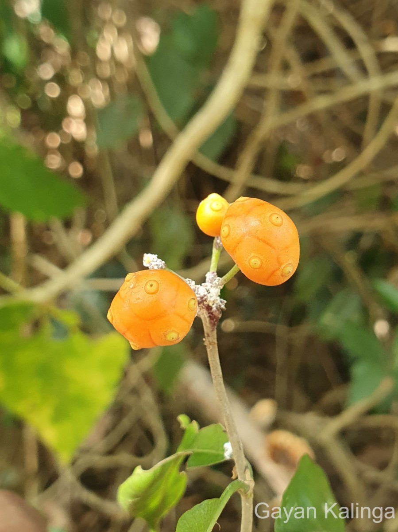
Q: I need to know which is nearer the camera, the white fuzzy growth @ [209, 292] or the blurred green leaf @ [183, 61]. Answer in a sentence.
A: In the depth comparison of the white fuzzy growth @ [209, 292] and the blurred green leaf @ [183, 61], the closer one is the white fuzzy growth.
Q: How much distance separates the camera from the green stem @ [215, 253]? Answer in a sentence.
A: The depth of the green stem @ [215, 253] is 8.1 centimeters.
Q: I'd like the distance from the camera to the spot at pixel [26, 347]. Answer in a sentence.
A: Relative to the camera, the spot at pixel [26, 347] sits at a depth of 17.1 centimeters.
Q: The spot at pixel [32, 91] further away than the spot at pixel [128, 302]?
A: Yes
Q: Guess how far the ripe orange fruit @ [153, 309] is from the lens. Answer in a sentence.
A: The z-distance from the camera to the ripe orange fruit @ [153, 309] is 6.8 centimeters.
